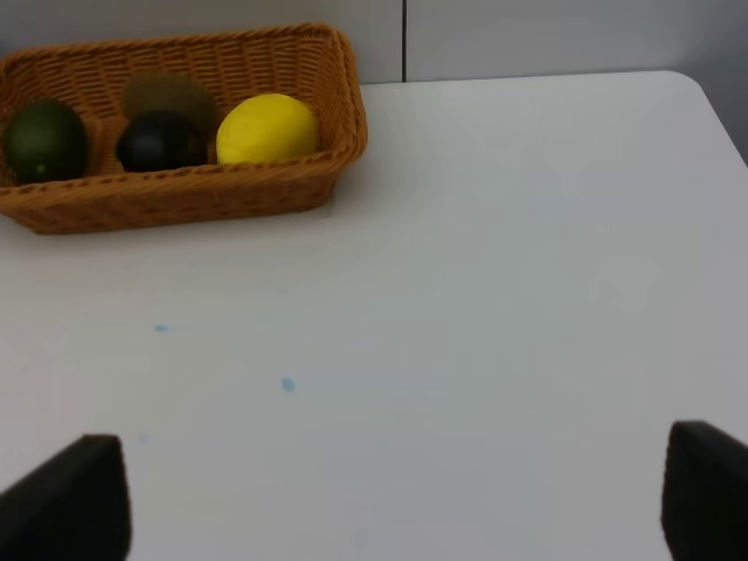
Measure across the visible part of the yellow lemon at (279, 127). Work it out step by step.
Actual span ≈ 7.4 cm
Edge pixels: (219, 130), (317, 126)
Span in pixels = √((317 − 219)² + (130 − 126)²) = 98 px
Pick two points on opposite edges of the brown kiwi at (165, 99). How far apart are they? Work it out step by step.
Actual span ≈ 8.7 cm
Edge pixels: (122, 88), (220, 113)
Span in pixels = √((220 − 122)² + (113 − 88)²) = 101 px
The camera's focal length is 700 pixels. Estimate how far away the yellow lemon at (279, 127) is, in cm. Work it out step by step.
Distance = focal length × actual span ÷ span in pixels = 700 × 7.4 ÷ 98 = 52.9 cm
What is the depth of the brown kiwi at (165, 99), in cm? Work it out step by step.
Distance = focal length × actual span ÷ span in pixels = 700 × 8.7 ÷ 101 = 60.3 cm
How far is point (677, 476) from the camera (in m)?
0.114
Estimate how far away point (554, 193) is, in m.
0.563
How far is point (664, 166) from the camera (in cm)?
57.8
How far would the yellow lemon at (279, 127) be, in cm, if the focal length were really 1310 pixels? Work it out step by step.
Distance = focal length × actual span ÷ span in pixels = 1310 × 7.4 ÷ 98 = 98.9 cm
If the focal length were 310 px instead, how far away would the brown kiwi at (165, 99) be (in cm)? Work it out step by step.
Distance = focal length × actual span ÷ span in pixels = 310 × 8.7 ÷ 101 = 26.7 cm
